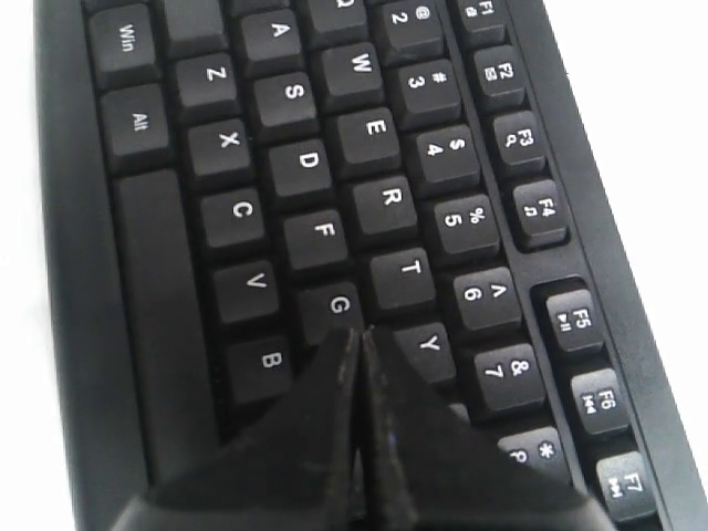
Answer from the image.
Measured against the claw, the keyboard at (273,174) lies left.
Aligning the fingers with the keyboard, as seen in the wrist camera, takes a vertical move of 4.2 cm up.
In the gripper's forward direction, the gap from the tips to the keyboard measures 3.4 cm.
